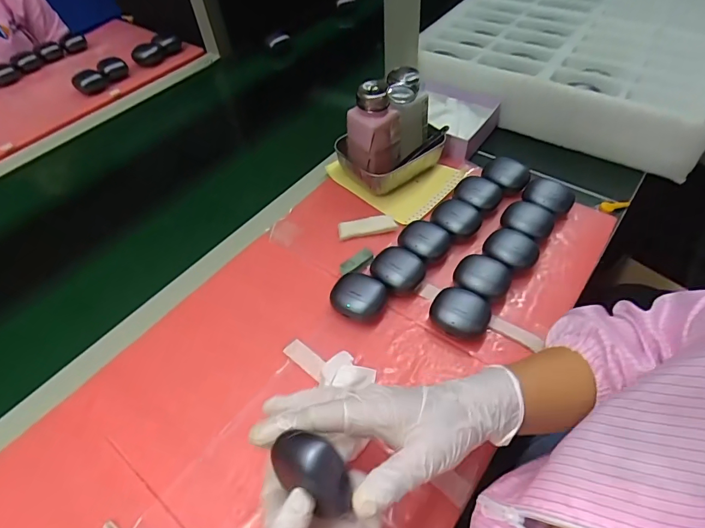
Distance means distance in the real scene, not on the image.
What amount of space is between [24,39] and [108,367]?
1.036 meters

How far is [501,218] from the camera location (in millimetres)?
514

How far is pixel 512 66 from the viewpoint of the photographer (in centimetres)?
60.6

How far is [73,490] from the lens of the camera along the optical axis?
359 millimetres

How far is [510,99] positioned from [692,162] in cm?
24.0

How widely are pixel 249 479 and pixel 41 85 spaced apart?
894 mm

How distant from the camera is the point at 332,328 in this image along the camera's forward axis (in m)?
0.446

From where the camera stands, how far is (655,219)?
3.809ft

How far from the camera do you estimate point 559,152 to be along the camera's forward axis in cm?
60.3

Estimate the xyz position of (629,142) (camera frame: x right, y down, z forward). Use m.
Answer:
(0.368, -0.162, 0.569)

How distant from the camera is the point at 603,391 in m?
0.326

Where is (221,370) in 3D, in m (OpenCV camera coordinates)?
(-0.133, 0.108, 0.434)

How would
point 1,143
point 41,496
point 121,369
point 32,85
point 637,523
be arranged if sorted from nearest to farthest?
point 637,523 < point 41,496 < point 121,369 < point 1,143 < point 32,85

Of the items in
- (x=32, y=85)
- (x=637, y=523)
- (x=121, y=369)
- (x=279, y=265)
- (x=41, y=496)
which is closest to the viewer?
(x=637, y=523)

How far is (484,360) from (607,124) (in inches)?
15.30

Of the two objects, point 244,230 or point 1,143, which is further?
point 1,143

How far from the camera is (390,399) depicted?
0.287 metres

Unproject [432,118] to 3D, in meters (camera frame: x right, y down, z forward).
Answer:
(0.121, -0.219, 0.642)

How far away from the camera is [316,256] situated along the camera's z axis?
0.513 meters

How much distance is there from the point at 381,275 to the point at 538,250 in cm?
18.2

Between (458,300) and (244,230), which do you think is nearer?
(458,300)

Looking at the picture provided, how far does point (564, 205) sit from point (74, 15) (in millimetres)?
1260
